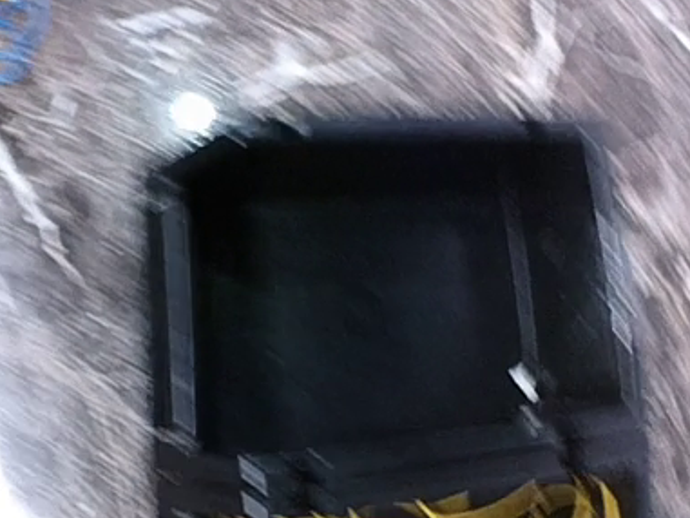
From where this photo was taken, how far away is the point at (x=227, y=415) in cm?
25.3
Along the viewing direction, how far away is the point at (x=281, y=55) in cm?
29.1
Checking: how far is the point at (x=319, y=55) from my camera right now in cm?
29.4
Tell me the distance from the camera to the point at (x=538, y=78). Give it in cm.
30.9
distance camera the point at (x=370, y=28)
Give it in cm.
30.1
